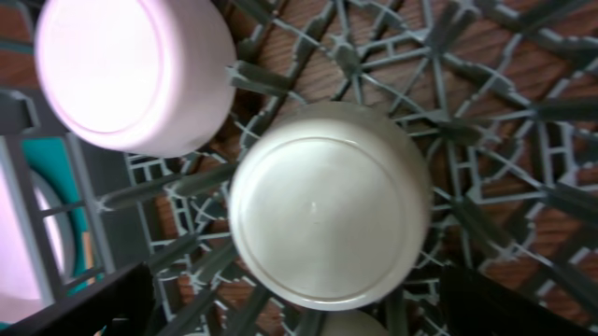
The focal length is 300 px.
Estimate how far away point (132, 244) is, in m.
0.252
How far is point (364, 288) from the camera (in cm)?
14.4
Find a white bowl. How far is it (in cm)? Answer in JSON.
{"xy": [331, 194], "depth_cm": 14.0}
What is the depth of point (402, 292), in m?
0.211
